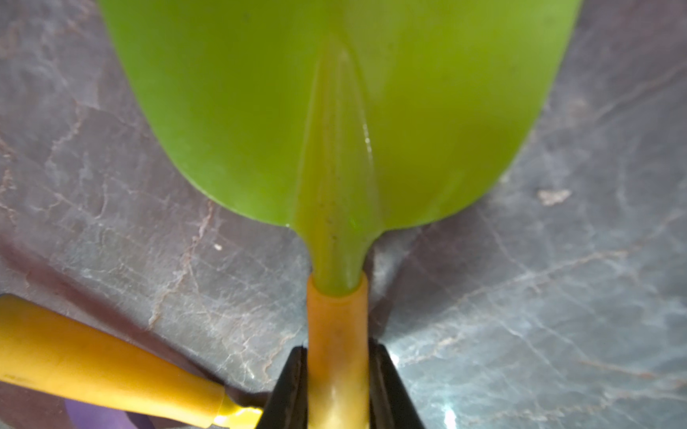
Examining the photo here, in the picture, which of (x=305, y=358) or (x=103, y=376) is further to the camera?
(x=103, y=376)

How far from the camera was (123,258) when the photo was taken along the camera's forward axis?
101 millimetres

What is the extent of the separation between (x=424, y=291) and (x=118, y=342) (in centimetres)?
14.4

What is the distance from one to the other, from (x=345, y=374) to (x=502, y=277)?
51 mm

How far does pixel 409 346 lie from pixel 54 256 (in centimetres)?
14.9

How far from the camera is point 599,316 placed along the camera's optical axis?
0.08 m

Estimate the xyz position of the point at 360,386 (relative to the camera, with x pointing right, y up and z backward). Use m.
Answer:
(0.005, -0.048, -0.080)

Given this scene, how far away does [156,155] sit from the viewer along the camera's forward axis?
7.4cm

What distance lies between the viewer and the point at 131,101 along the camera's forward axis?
0.07 meters

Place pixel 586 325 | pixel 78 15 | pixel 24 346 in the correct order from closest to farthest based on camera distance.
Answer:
pixel 78 15, pixel 586 325, pixel 24 346

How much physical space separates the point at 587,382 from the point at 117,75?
0.17m

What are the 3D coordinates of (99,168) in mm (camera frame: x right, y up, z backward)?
(-76, 13, -80)

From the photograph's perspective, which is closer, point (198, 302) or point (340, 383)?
point (340, 383)

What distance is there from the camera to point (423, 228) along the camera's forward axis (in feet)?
0.23

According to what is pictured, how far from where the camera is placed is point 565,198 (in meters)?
0.06

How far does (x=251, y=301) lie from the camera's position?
10.1 cm

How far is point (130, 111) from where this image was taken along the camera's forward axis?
0.07m
